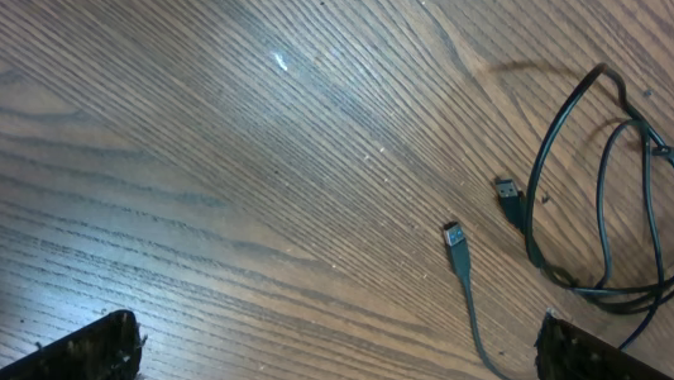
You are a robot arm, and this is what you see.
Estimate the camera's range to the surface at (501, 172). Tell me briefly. Close to 283 millimetres.
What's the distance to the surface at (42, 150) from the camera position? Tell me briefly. Somewhere near 203 millimetres.
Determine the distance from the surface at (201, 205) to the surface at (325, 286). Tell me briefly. Looks like 94 millimetres.
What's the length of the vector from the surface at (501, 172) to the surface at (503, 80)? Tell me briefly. Best guess: 62 millimetres.
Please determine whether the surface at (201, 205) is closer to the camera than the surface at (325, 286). yes
